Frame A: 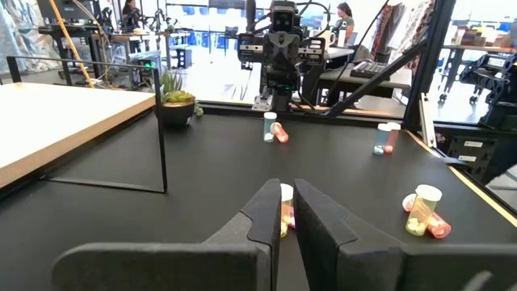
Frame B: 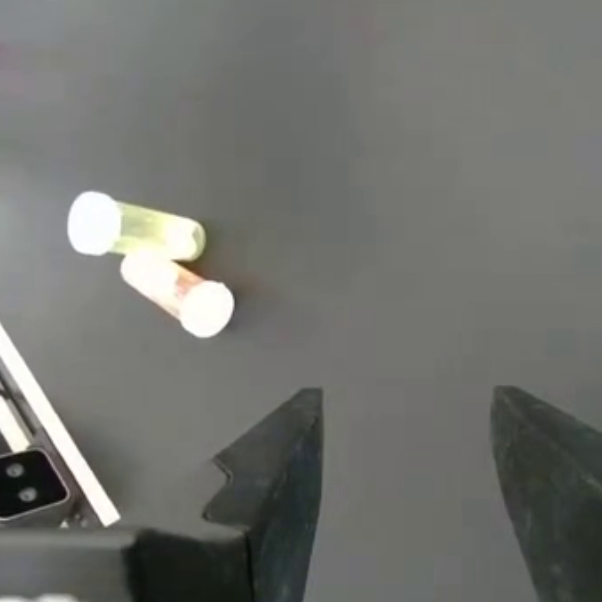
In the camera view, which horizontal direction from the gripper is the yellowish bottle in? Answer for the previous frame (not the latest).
Right.
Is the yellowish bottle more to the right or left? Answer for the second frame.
Left.
